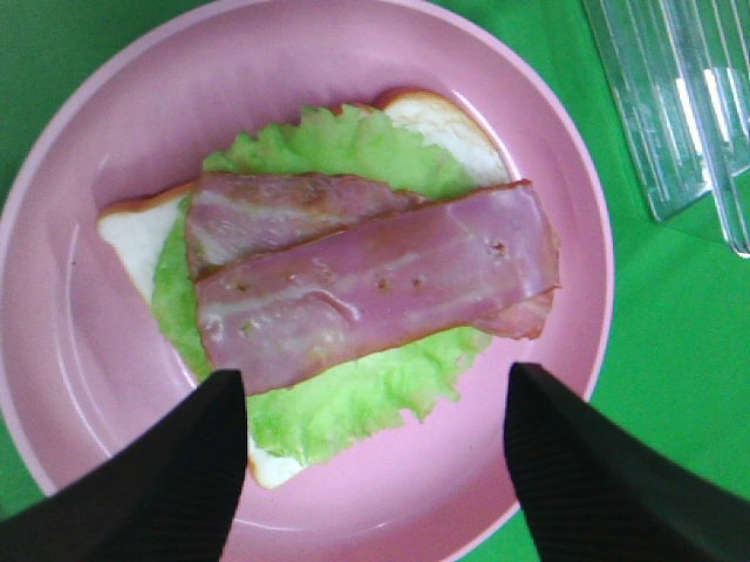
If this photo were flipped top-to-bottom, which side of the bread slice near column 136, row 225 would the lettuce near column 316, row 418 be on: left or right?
Right
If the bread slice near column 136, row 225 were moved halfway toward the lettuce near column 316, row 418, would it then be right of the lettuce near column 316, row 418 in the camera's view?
No
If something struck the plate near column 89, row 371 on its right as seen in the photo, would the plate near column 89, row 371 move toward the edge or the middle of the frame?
The edge
